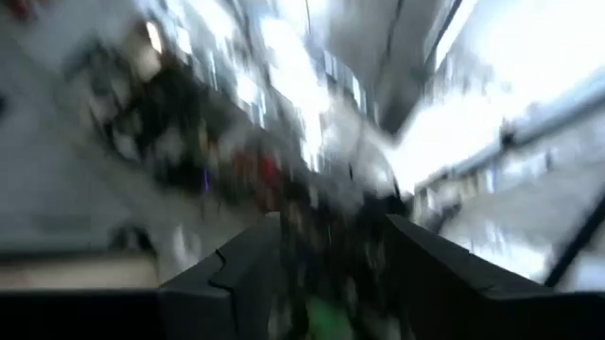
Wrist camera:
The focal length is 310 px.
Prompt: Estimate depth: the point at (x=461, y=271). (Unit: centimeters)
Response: It's roughly 6.5 centimeters from the lens.

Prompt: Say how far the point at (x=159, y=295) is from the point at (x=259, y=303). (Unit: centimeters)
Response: It's about 4.7 centimeters.

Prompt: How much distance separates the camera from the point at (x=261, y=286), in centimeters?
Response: Maybe 7.8 centimeters.

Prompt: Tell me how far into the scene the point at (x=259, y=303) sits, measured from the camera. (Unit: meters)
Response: It's 0.077 meters away.

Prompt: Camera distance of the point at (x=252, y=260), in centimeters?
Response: Estimated at 7.1 centimeters.

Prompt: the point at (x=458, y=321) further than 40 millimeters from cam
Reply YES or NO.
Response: YES.

